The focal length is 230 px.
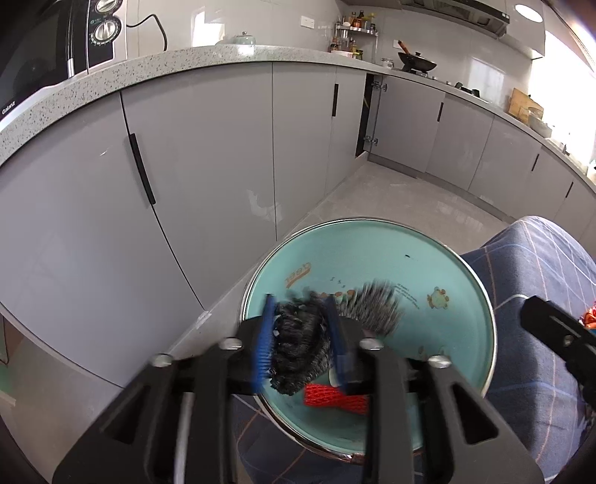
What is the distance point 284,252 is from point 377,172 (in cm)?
158.5

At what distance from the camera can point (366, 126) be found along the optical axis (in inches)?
60.56

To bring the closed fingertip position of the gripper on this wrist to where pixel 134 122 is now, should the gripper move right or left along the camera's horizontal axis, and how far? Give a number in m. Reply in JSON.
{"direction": "left", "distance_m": 0.274}

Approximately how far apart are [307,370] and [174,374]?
0.234ft

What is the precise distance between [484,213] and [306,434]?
1935mm

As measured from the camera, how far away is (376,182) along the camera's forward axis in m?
1.467

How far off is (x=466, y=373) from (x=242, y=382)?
192mm

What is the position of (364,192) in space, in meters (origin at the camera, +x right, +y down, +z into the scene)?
(0.416, -0.330, 1.374)

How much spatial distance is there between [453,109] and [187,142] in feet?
5.226

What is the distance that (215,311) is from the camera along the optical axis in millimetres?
740

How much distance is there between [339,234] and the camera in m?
0.239

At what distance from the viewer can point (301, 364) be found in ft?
0.359

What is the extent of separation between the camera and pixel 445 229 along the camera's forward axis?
3.889 ft

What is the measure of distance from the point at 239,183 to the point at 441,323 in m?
0.556

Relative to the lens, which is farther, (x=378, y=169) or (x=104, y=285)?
(x=378, y=169)

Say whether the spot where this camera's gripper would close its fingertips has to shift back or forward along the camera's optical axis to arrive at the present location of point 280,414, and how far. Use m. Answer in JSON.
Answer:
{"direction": "back", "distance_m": 0.025}

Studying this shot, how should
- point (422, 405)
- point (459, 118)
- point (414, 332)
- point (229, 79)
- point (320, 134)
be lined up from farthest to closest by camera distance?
point (459, 118) > point (320, 134) > point (229, 79) > point (414, 332) > point (422, 405)

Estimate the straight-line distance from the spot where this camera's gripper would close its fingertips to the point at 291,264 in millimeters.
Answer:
94

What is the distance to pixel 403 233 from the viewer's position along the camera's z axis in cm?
23.1

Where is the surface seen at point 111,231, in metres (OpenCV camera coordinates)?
(-0.344, -0.024, 0.320)

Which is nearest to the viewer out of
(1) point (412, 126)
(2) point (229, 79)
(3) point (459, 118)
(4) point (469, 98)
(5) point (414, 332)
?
(5) point (414, 332)

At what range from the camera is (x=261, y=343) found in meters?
0.080

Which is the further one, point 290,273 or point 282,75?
point 282,75

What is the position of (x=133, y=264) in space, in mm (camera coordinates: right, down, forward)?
(-347, 42, 392)

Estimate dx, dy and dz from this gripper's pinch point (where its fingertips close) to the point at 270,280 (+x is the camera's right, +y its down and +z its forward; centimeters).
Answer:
(-2.4, -0.4, 6.8)

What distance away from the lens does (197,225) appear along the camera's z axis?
52.1 cm

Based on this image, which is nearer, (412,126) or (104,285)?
(104,285)
